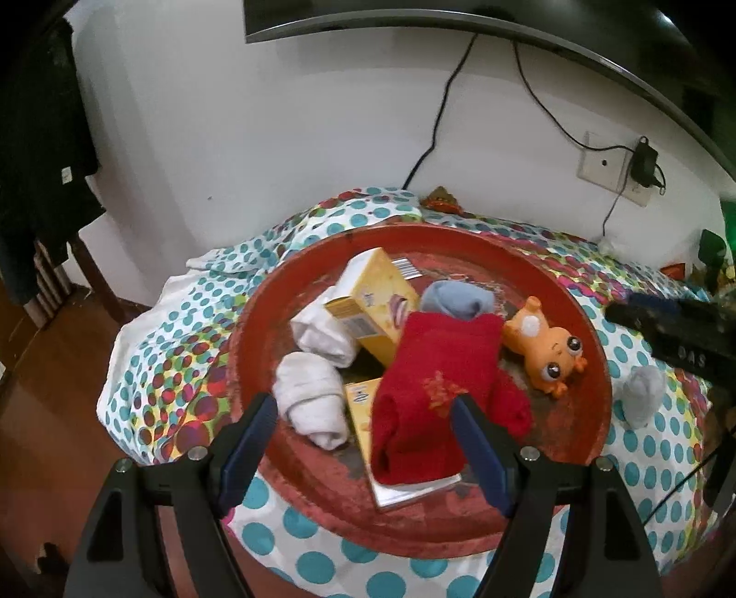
**Please estimate how far pixel <322, 504> lies from pixel <537, 198>. Measure in cm.**
A straight line from pixel <322, 504> to pixel <537, 198> would be 50 cm long.

**Please estimate how far pixel <529, 518> lies from pixel <439, 370>. Measure in cm.**
A straight line from pixel <529, 518> to pixel <439, 370> would be 9 cm long.

**Please estimate how far pixel <286, 298> lies from pixel <370, 245>. Measure in cm.**
A straight line from pixel <286, 298> to pixel <370, 245> would be 12 cm long.

**Say which is more distant from the camera: pixel <286, 298> or pixel <537, 198>.**
From the camera's viewpoint, the farther of pixel <286, 298> and pixel <537, 198> is pixel <537, 198>.

**Let me know the depth of pixel <322, 504>. Measure in cm.**
Relative to the camera, pixel <322, 504> sits at a depth of 14 cm.

